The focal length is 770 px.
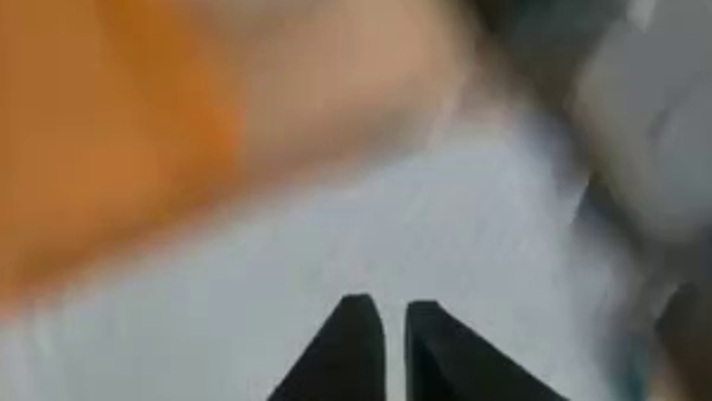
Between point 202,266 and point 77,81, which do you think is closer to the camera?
point 202,266

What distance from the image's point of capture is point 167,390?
0.216 meters

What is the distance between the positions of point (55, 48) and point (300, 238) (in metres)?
0.135

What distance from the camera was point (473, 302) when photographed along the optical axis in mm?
254

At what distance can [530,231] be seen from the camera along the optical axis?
0.844 feet

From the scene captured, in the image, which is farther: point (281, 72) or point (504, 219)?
point (281, 72)

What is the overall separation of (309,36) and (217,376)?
160 mm

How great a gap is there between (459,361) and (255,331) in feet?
0.506

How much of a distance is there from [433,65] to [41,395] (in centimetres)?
21.1

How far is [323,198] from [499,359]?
0.537 ft

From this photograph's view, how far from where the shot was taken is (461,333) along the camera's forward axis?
0.303 ft

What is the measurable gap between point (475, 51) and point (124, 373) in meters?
0.212

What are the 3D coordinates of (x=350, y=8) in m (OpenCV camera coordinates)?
(-0.003, -0.084, 0.334)

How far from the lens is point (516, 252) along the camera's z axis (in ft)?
0.844

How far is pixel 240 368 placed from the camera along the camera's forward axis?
0.226 meters

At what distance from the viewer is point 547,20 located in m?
0.358

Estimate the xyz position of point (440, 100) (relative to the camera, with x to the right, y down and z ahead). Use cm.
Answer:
(3.6, -4.3, 33.6)

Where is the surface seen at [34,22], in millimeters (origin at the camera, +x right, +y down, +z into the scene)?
(-127, -70, 296)

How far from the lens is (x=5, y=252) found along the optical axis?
0.274m

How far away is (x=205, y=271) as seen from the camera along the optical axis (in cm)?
23.0
